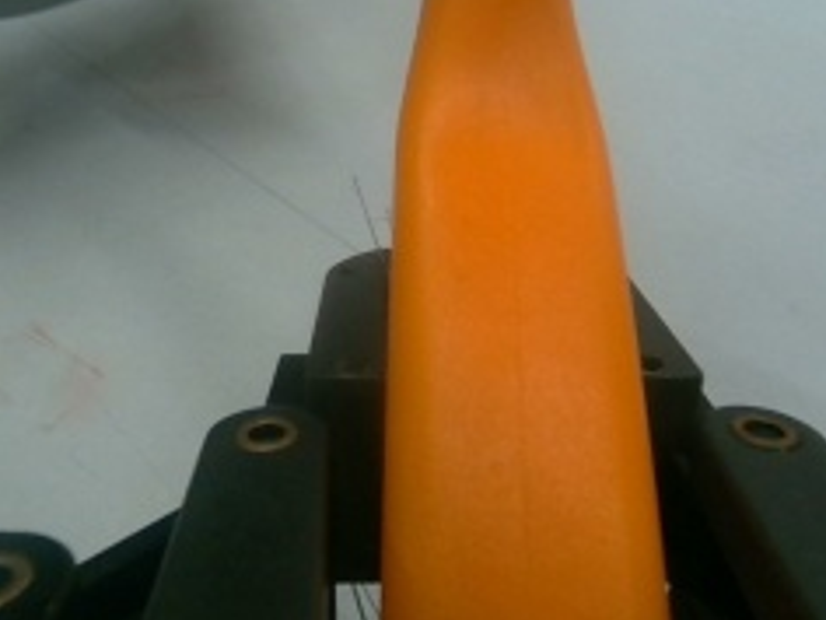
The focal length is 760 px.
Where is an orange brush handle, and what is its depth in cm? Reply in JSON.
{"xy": [523, 576], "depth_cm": 6.4}
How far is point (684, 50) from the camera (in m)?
0.290
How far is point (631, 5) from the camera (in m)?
0.314
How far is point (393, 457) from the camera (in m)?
0.072
